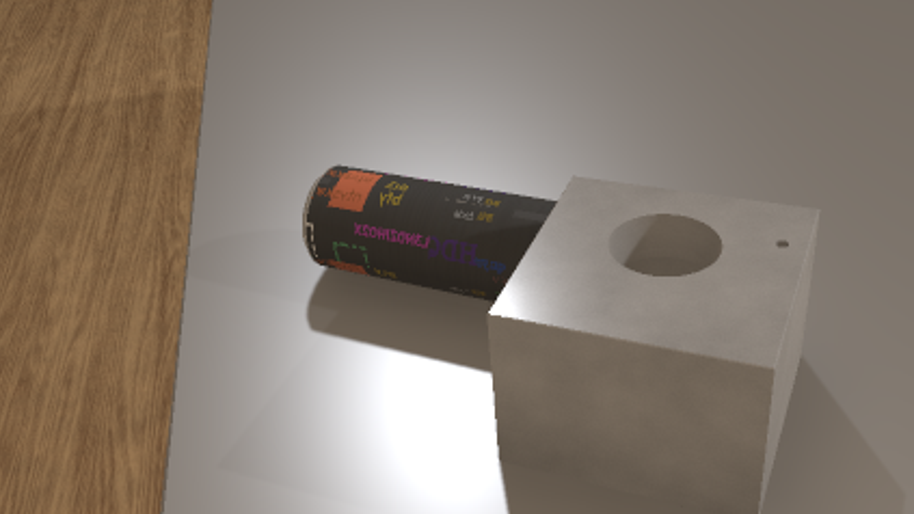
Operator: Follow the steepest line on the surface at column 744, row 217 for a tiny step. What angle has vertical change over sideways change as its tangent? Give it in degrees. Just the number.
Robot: 0
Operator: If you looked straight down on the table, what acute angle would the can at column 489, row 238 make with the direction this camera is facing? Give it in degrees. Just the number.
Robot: 62
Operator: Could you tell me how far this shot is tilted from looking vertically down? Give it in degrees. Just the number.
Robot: 56
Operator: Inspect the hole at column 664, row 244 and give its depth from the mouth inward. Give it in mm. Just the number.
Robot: 22
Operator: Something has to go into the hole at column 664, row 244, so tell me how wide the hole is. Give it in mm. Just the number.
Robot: 44
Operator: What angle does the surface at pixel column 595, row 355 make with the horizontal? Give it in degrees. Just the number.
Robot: 90
